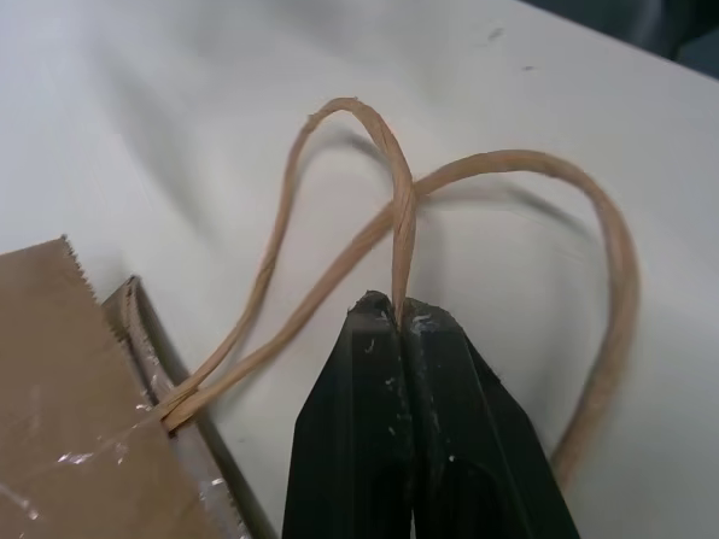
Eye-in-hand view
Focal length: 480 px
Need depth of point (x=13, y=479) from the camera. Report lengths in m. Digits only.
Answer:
0.097
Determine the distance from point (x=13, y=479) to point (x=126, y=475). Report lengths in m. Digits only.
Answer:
0.022
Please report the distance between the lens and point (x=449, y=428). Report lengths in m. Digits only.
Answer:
0.060
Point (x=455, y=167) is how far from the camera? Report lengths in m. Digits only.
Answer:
0.109
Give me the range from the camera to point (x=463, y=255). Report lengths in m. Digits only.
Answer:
0.102
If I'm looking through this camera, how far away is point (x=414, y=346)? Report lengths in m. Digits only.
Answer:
0.075
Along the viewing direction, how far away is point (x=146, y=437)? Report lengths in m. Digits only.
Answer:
0.105
